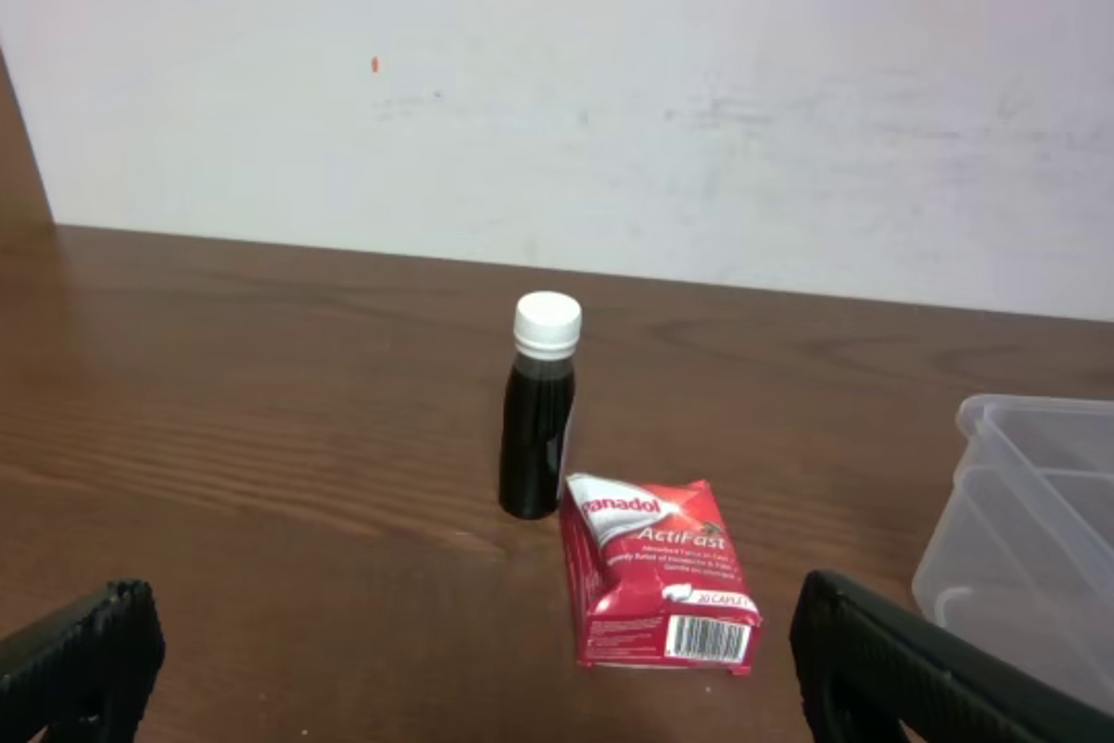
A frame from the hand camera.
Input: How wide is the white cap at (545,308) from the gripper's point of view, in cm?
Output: 2.8
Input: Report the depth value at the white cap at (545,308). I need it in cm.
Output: 30.2
